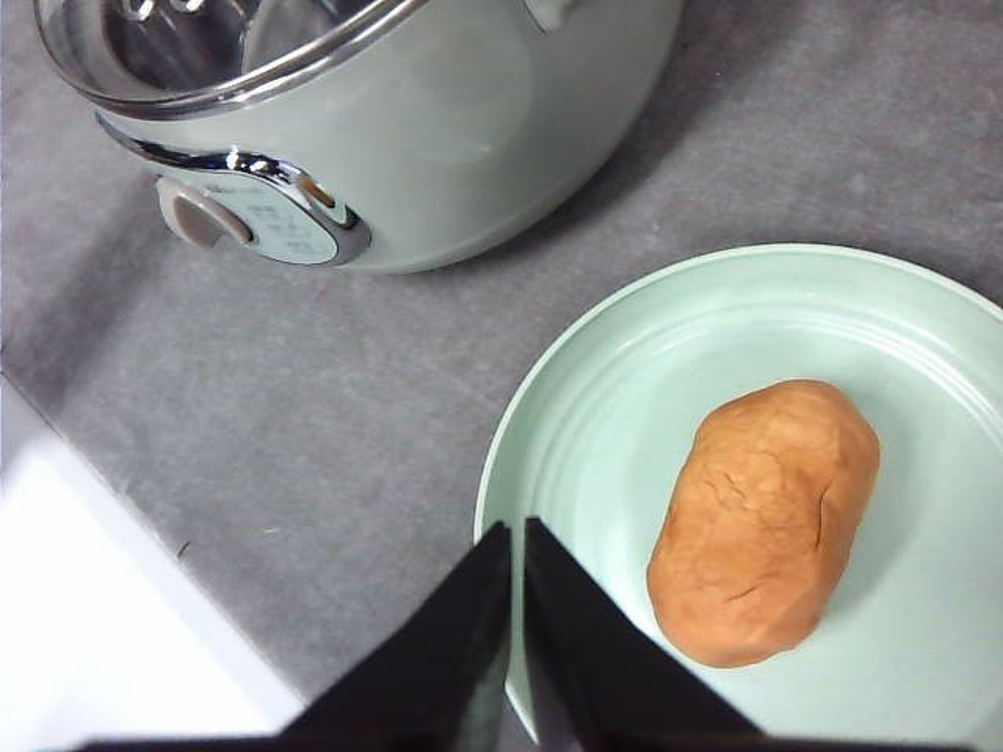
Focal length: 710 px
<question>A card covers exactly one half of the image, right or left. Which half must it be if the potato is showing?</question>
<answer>left</answer>
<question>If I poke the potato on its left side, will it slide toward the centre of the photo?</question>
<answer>no</answer>
